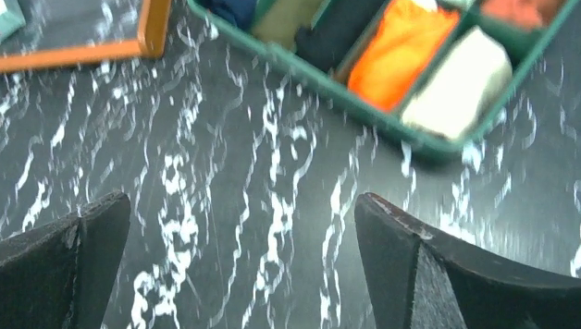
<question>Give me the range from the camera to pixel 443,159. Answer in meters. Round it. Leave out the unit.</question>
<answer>0.36</answer>
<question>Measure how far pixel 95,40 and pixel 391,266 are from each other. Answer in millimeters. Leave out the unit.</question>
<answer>540</answer>
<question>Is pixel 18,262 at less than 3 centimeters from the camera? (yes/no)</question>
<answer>No.</answer>
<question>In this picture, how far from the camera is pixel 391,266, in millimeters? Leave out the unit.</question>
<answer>111</answer>
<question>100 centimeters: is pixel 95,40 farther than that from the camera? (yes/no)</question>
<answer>No.</answer>
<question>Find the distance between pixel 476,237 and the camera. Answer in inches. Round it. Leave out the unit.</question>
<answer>14</answer>
